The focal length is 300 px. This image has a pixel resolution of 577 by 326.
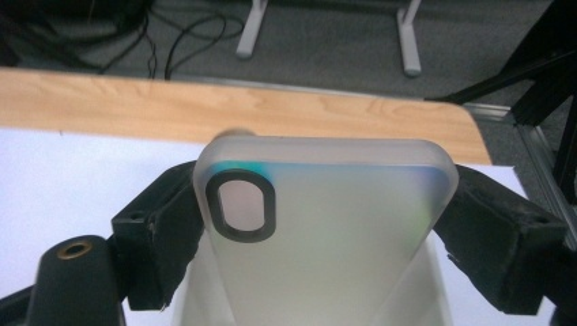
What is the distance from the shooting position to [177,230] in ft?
0.244

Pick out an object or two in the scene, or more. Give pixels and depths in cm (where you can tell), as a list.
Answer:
- frosted clear phone case [327, 224]
- bare wooden strip [136, 102]: 31.3 cm

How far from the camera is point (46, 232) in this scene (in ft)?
0.691

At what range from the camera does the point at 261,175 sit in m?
0.071

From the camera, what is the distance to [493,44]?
146.8 centimetres

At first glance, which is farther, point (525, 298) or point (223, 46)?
point (223, 46)

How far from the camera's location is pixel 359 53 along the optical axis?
1379 mm

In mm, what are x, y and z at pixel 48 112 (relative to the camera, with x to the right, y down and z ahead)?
(-245, -53, 300)

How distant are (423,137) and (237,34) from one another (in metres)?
1.311

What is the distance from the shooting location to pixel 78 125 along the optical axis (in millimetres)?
293

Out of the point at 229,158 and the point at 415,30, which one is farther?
the point at 415,30

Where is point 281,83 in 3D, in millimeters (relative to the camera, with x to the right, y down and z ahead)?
(-27, -337, 1246)

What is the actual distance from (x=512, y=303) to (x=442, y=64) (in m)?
1.540

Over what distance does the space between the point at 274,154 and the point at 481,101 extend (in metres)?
1.451

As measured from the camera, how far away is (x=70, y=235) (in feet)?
0.689

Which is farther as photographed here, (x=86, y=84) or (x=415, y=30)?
(x=415, y=30)

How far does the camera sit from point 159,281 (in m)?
0.068

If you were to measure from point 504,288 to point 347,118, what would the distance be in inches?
9.96
